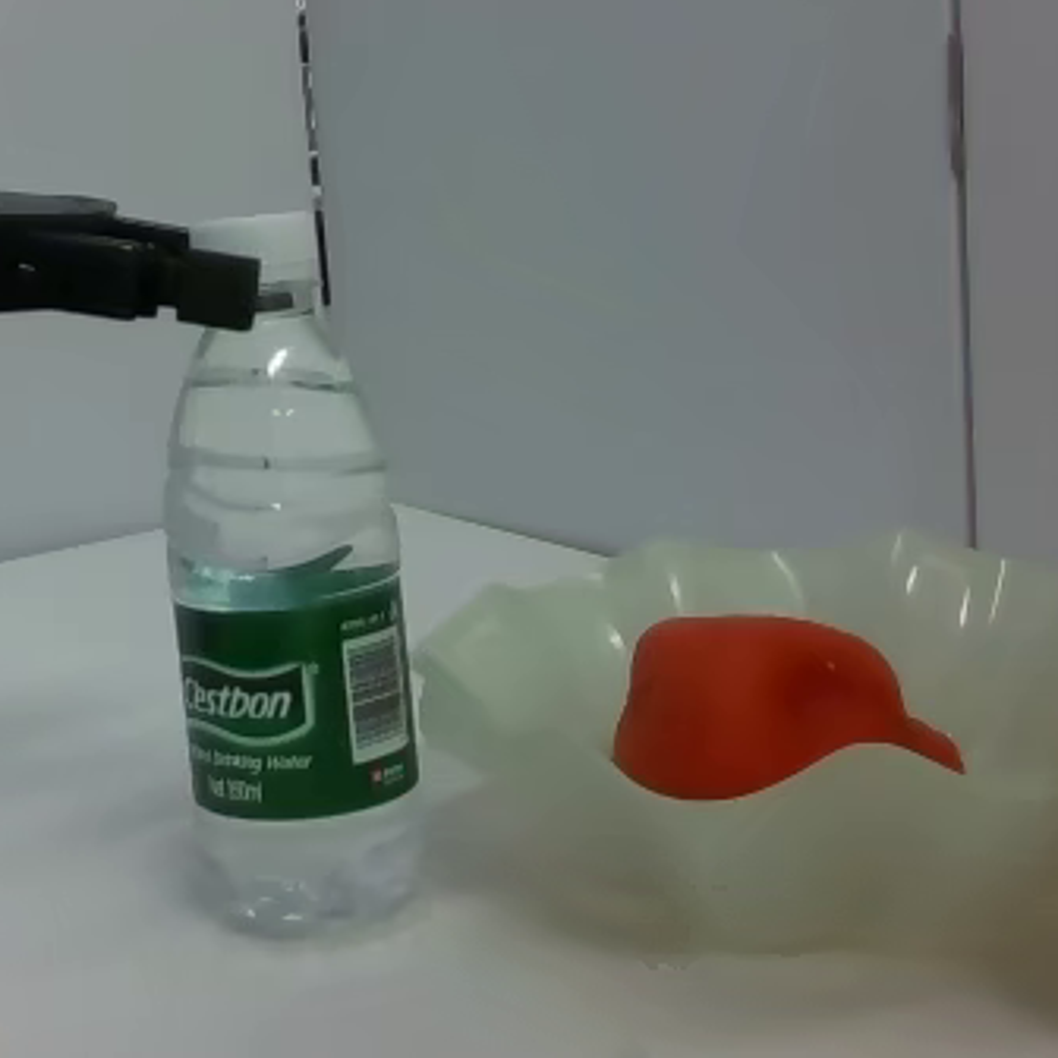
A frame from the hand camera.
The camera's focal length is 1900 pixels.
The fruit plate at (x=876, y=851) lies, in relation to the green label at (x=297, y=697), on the right side of it in the image.
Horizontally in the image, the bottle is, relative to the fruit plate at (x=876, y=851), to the left.
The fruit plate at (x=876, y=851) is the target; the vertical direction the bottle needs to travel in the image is down.
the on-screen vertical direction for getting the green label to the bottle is up
